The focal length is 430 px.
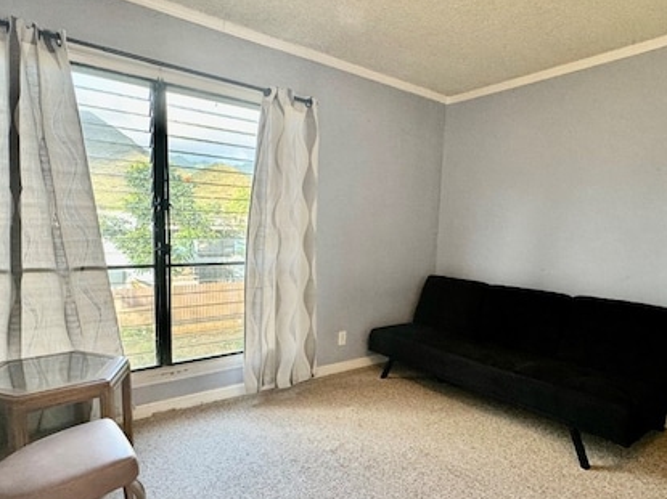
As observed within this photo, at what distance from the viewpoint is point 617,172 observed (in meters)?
2.80

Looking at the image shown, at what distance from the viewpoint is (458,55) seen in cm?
300

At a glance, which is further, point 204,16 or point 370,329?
point 370,329

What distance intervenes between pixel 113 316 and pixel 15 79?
3.92 ft

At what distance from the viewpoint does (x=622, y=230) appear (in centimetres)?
276

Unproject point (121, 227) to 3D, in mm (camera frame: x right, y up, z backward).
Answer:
(-1186, 111, -2476)

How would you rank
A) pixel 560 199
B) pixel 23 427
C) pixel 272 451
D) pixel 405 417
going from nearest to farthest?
pixel 23 427, pixel 272 451, pixel 405 417, pixel 560 199

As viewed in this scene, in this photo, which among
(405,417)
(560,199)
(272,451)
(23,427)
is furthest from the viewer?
(560,199)

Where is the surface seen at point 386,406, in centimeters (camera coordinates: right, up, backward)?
(36, -106, -277)

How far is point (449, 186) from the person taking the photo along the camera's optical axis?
385cm

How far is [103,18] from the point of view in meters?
2.39

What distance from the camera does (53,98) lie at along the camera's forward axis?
7.11ft

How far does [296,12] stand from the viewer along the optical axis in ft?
8.39

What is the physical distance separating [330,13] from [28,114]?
1.63 metres

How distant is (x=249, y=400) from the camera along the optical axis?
2.84 meters

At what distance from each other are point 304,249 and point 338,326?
742 millimetres

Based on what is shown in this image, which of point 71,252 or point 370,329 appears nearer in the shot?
point 71,252

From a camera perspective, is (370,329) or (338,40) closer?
(338,40)

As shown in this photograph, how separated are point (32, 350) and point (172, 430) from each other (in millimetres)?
825

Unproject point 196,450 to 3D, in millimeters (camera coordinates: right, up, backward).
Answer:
(-719, -1070, -2202)

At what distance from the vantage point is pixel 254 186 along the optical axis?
2.80 m

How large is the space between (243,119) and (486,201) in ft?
6.57

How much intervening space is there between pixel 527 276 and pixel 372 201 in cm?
135
